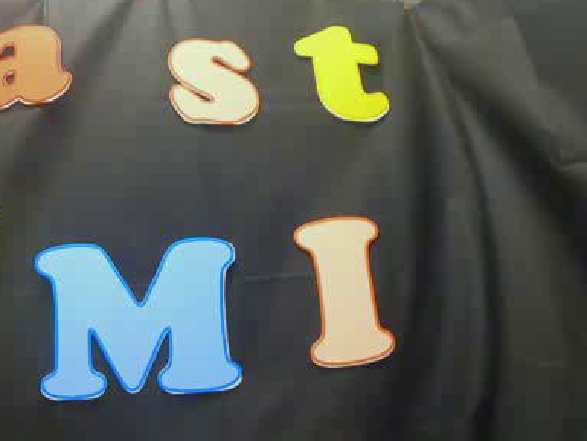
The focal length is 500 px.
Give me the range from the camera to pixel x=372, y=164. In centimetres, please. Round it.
108
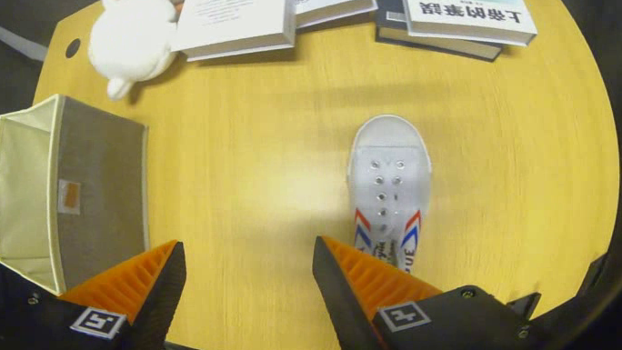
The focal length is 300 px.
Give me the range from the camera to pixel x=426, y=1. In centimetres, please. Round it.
28
